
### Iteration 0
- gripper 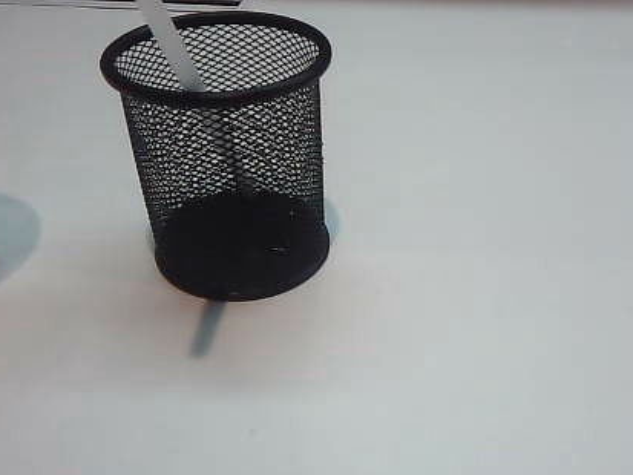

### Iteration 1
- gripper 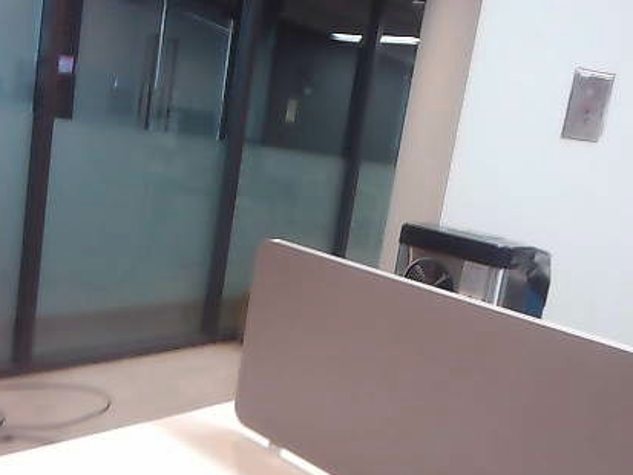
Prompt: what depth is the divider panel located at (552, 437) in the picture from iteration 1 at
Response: around 805 mm

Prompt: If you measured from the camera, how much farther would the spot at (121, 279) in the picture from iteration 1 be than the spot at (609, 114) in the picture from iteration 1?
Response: around 1507 mm

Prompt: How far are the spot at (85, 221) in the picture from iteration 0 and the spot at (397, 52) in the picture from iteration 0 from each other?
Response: around 289 mm

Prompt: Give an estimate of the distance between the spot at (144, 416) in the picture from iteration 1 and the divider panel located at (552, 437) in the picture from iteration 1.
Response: around 2454 mm

